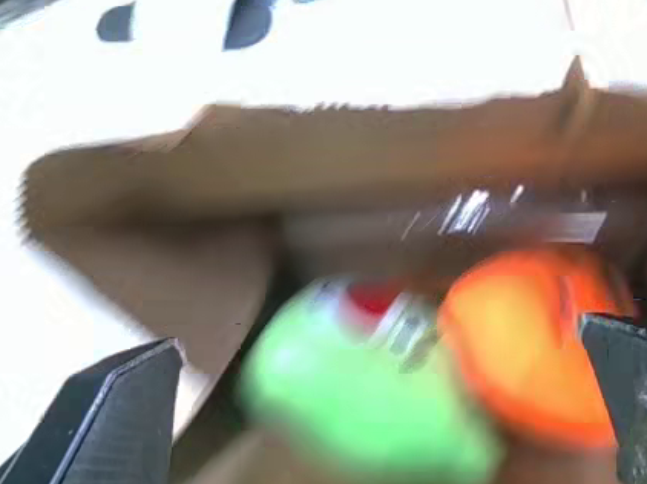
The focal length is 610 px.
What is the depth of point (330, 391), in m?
0.20
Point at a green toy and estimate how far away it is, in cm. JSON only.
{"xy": [347, 369], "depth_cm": 20.4}
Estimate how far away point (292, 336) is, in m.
0.21
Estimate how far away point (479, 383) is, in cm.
19.3
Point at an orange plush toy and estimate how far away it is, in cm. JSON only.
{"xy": [511, 311], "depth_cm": 20.0}
